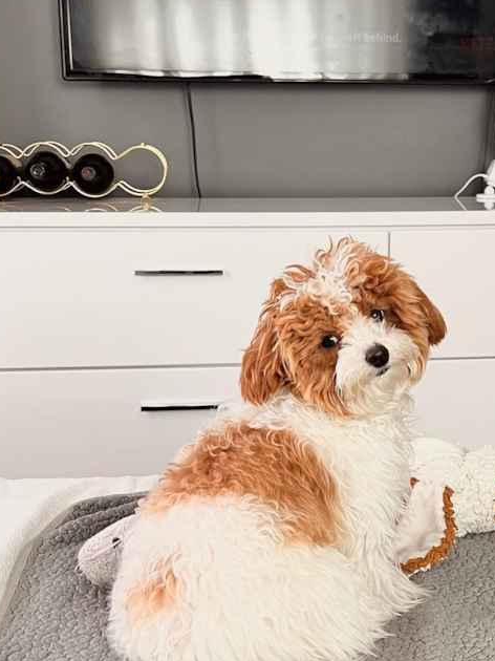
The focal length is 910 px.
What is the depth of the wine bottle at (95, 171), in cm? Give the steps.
Edges: (70, 174), (114, 174)
Actual span ≈ 12.0 cm
Apparent span = 114 - 70 = 44 px
Distance from the camera = focal length · actual span / apparent span = 910 · 12.0 / 44 = 248.2 cm
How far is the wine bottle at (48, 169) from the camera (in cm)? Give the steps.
Edges: (23, 172), (68, 172)
Actual span ≈ 11.8 cm
Apparent span = 68 - 23 = 45 px
Distance from the camera = focal length · actual span / apparent span = 910 · 11.8 / 45 = 238.6 cm
